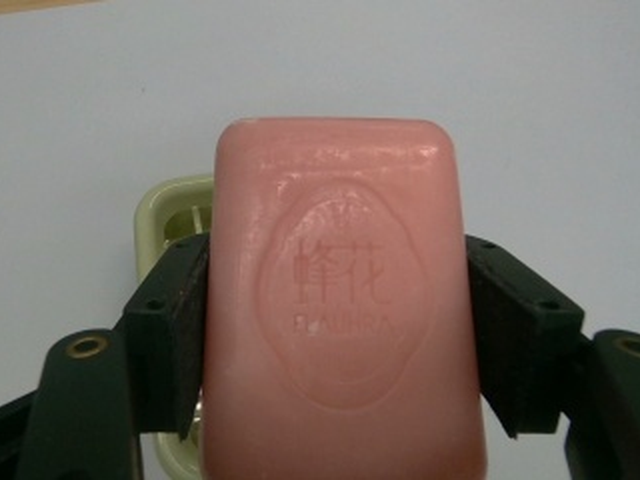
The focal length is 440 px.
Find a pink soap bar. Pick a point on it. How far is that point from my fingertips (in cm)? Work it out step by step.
Where the fingertips would meet: at (321, 269), depth ~ 11.4 cm
Pink soap bar: at (341, 387), depth ~ 7.5 cm
Forward = object depth - fingertip depth = 7.5 - 11.4 = -3.9 cm
Right of the fingertips ~ 0.0 cm
Down from the fingertips ~ 1.8 cm
Straight-line distance = sqrt(forward**2 + right**2 + down**2) = sqrt((-3.9)**2 + 0.0**2 + 1.8**2) = 4.3 cm
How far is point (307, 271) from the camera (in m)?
0.079
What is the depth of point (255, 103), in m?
0.253
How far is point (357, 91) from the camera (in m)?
0.261
